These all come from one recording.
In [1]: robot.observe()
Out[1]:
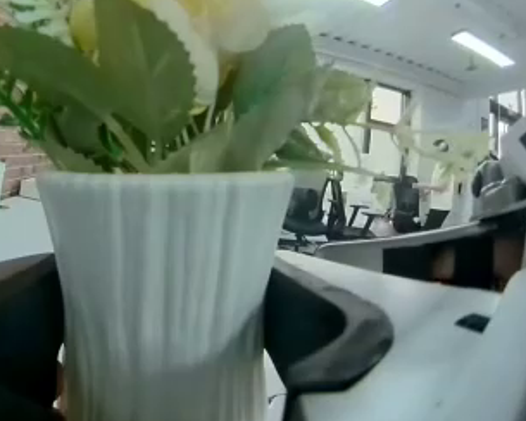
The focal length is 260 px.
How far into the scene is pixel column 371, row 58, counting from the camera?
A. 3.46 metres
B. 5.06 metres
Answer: A. 3.46 metres
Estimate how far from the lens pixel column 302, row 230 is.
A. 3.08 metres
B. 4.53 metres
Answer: A. 3.08 metres
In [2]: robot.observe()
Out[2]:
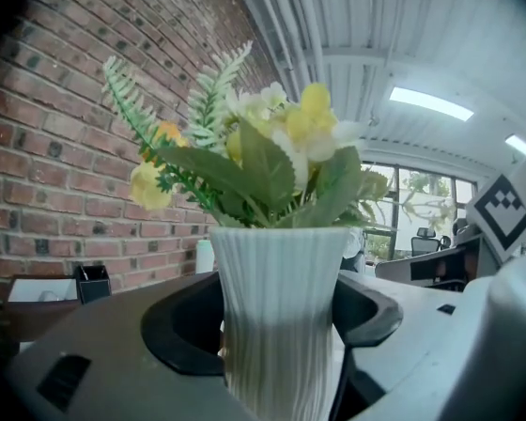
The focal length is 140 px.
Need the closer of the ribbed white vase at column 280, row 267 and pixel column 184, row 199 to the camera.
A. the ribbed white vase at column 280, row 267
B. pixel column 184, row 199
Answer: A. the ribbed white vase at column 280, row 267
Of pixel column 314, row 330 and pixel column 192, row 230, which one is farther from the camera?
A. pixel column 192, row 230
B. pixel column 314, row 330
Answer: A. pixel column 192, row 230
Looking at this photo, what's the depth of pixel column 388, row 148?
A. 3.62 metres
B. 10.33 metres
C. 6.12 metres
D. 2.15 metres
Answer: D. 2.15 metres
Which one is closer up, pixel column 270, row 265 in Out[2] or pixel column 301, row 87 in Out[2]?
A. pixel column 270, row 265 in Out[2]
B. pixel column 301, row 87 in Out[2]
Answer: A. pixel column 270, row 265 in Out[2]
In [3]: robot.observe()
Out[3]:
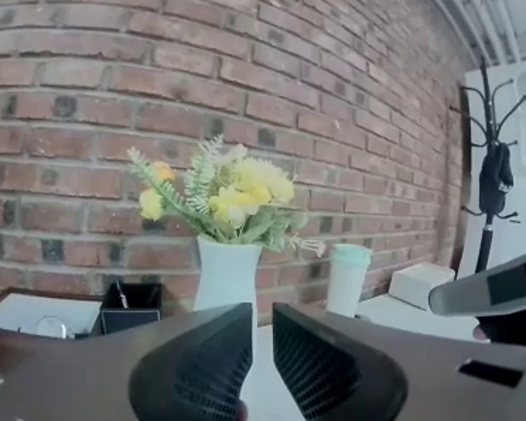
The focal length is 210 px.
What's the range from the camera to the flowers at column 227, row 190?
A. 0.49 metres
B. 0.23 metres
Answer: B. 0.23 metres
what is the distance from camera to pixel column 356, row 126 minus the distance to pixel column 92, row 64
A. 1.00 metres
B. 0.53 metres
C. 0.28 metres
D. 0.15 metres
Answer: C. 0.28 metres
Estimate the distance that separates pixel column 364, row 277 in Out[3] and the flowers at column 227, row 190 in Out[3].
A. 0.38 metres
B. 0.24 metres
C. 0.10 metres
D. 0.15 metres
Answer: A. 0.38 metres
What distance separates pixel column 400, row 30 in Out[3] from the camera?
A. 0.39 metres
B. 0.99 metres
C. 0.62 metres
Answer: C. 0.62 metres
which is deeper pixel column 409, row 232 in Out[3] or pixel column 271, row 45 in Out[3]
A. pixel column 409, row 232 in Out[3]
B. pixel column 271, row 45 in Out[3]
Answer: A. pixel column 409, row 232 in Out[3]
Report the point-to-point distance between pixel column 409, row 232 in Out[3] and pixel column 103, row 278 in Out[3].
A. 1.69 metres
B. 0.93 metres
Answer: B. 0.93 metres
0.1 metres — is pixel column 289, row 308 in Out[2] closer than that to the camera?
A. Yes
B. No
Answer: A. Yes
